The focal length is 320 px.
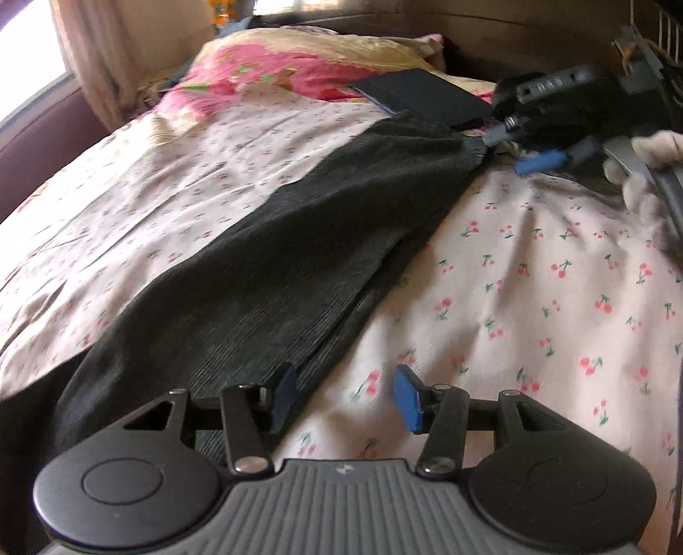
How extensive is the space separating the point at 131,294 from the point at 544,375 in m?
0.32

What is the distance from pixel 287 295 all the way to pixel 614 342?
0.719 feet

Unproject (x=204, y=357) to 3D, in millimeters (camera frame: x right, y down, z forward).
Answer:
(-85, 37, 180)

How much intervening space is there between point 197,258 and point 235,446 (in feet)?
0.61

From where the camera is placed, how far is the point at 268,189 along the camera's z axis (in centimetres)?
32.8

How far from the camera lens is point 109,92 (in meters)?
1.19

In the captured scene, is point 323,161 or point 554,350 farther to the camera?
point 323,161

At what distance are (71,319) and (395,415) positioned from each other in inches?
12.24

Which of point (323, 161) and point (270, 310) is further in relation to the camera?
point (323, 161)

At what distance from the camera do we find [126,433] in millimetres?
61

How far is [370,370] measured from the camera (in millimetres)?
171

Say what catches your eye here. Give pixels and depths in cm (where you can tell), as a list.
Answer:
- pink-and-yellow floral pillow [273,64]: 50.8 cm
- beige curtain [103,56]
- bed [107,222]: 36.5 cm
- dark charcoal ribbed pants [265,265]: 22.2 cm

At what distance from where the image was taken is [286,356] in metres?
0.18

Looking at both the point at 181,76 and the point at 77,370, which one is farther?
the point at 181,76

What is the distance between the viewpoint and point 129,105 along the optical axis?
4.350 ft

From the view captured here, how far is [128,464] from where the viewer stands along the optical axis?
0.169 feet

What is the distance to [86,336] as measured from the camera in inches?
8.37

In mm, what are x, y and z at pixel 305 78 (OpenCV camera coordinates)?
(-69, -394, 475)
